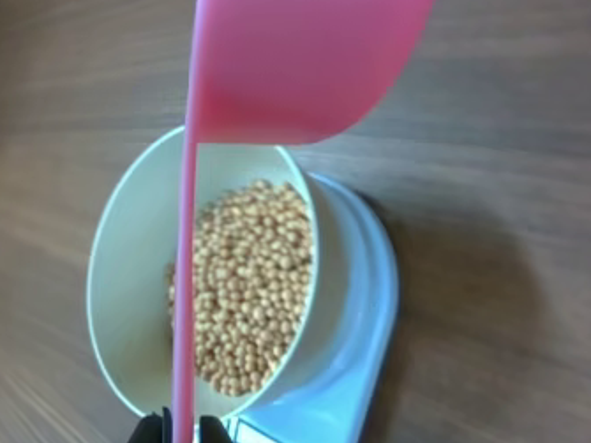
The range from the camera to point x=381, y=177 is 14.5 in.
Point x=309, y=369 lies at roughly 11.5 in from the camera.
From where the picture was taken, point x=387, y=246 is about 13.2 in away.
The camera sees point x=387, y=325 at a depth of 12.9 in.
Looking at point x=528, y=175 and point x=16, y=253, the camera sits closer to point x=528, y=175.
Point x=122, y=136 lies at roughly 21.0 in from the camera.
